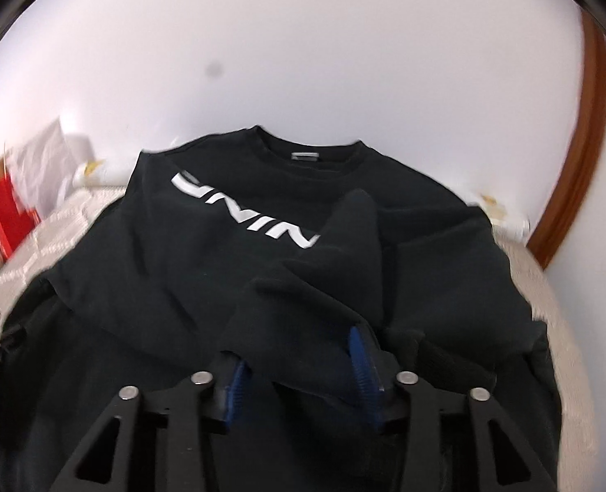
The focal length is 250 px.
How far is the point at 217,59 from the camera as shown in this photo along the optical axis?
0.983 ft

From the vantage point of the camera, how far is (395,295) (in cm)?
22.0

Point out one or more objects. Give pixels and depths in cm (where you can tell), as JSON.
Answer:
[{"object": "sweatshirt", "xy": [176, 248], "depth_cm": 24.1}, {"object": "black sleeve", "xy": [352, 224]}]

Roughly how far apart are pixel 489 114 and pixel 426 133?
0.127 metres

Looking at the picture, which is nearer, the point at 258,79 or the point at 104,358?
the point at 104,358

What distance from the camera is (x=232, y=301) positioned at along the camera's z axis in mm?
207

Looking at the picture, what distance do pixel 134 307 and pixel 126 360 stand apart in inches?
2.02

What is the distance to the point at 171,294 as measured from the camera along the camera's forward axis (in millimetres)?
209

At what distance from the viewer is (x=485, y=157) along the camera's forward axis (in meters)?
0.334

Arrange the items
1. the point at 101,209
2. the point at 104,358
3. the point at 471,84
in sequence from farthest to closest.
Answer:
the point at 101,209
the point at 471,84
the point at 104,358

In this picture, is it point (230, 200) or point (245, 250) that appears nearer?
point (245, 250)

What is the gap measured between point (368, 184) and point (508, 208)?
0.315 metres

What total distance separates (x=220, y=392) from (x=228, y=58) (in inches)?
16.48

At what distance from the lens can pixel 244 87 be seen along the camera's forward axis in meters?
0.329

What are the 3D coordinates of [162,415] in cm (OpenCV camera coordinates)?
(-4.4, 5.2, 5.7)

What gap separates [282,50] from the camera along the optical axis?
289mm

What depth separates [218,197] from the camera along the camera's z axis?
0.294 meters

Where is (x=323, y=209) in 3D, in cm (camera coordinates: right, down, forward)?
(2.6, -4.7, 32.6)
